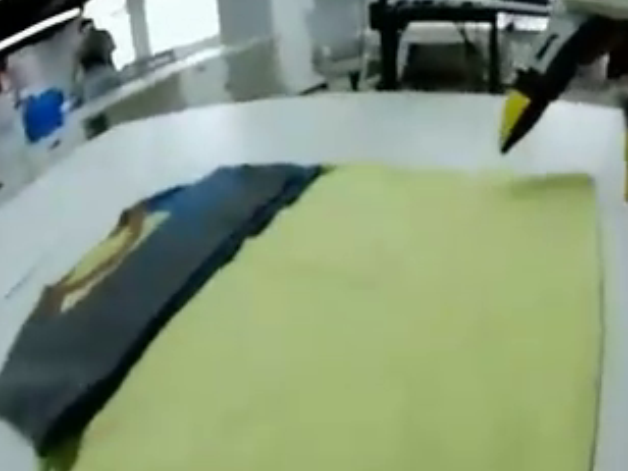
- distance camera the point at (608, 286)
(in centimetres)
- 20.1 cm
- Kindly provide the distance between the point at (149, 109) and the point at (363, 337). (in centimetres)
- 326.2 cm
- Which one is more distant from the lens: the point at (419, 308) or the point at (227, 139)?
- the point at (227, 139)
